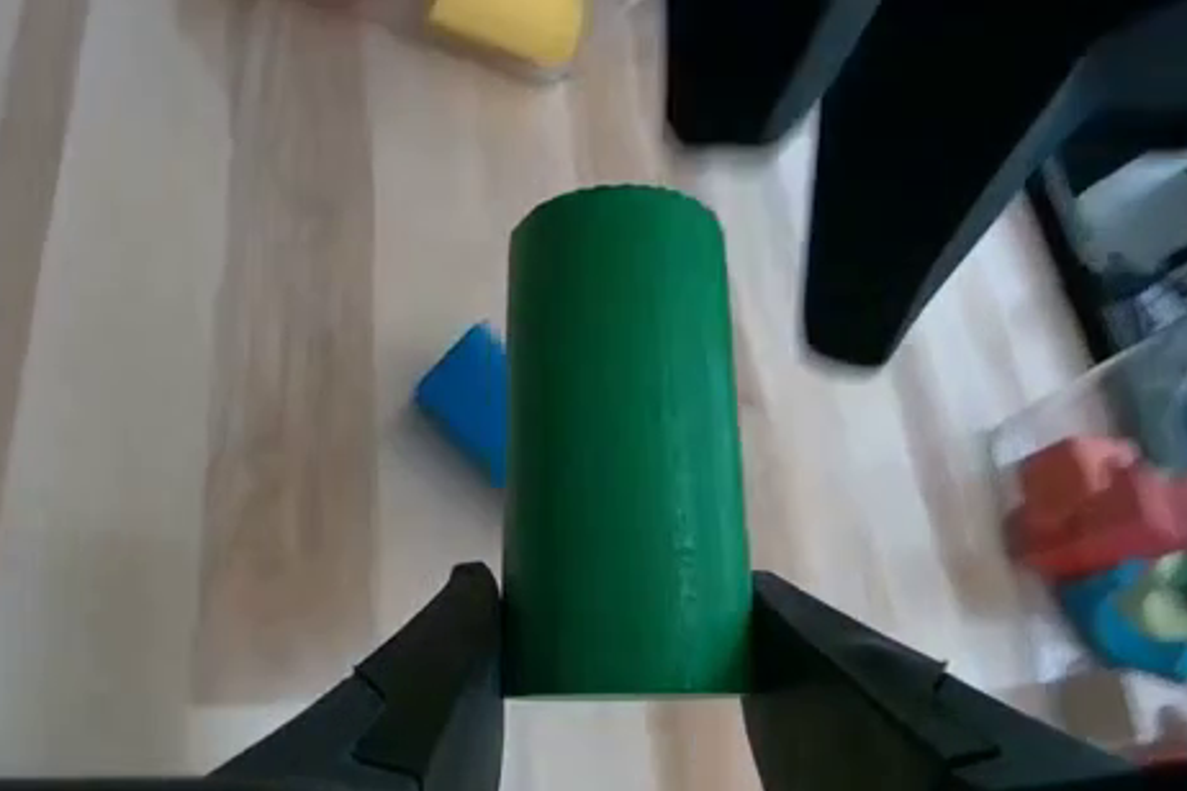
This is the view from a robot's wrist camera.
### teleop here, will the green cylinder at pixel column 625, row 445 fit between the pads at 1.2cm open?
Nope.

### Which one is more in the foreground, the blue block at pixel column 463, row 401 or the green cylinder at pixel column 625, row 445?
Going with the green cylinder.

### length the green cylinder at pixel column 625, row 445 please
around 5.9cm

